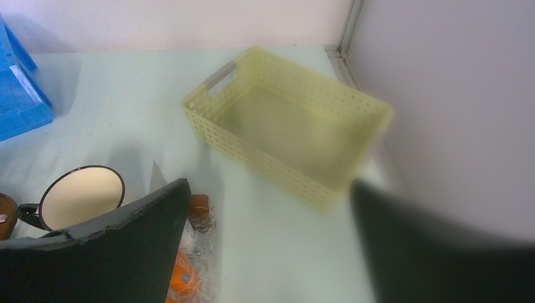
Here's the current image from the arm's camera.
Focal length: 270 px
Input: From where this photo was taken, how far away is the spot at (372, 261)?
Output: ~11.8 cm.
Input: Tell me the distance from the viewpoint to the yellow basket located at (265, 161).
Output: ~39.1 cm.
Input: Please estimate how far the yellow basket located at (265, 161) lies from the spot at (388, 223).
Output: ~29.4 cm.
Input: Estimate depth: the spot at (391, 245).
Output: ~9.9 cm.
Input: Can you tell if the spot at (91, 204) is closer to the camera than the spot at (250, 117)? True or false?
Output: True.
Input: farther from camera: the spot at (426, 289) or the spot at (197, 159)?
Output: The spot at (197, 159).
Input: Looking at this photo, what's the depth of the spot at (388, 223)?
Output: ~10.2 cm.
